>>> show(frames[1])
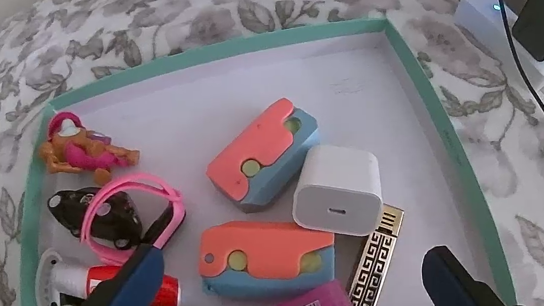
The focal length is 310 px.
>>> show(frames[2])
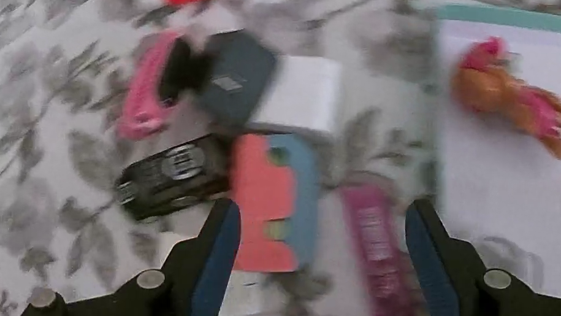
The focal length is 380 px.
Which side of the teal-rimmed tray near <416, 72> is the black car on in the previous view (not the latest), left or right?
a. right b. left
b.
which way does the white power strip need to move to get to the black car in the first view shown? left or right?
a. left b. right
a.
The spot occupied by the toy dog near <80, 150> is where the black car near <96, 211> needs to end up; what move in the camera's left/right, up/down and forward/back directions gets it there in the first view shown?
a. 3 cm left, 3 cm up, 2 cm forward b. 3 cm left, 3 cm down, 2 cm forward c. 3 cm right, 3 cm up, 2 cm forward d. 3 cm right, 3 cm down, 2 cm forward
a.
